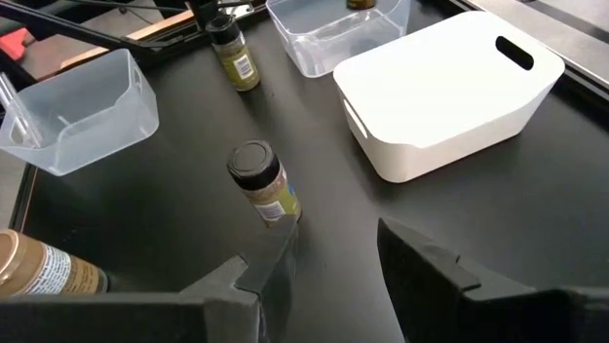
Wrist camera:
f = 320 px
Measured from the camera, the closer of the surface at [45, 99] and the surface at [276, 183] is the surface at [276, 183].
Between the surface at [218, 314] and the surface at [45, 99], the distance is 0.669 meters.
The z-distance from the camera to the surface at [218, 314] is 0.039 meters.
